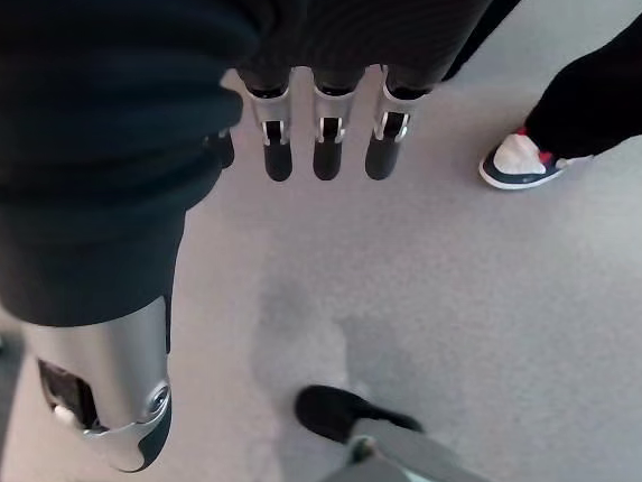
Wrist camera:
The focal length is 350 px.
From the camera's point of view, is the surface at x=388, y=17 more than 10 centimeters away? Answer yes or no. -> no
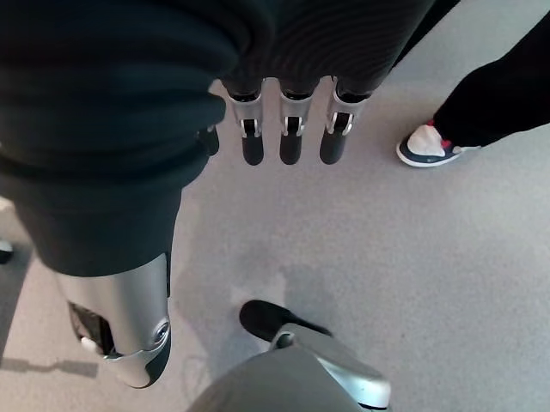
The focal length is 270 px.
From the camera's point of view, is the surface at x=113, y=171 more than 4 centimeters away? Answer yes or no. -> yes
